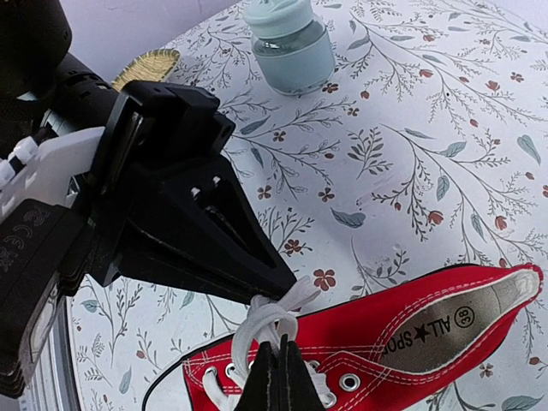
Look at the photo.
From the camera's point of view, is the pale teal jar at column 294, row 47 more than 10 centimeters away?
yes
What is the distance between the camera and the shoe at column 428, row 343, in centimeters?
approximately 14.0 centimeters
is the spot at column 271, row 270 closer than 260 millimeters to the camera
yes
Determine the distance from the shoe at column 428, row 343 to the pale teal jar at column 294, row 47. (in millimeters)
approximately 259 millimeters
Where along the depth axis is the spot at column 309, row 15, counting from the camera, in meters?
approximately 0.230 meters
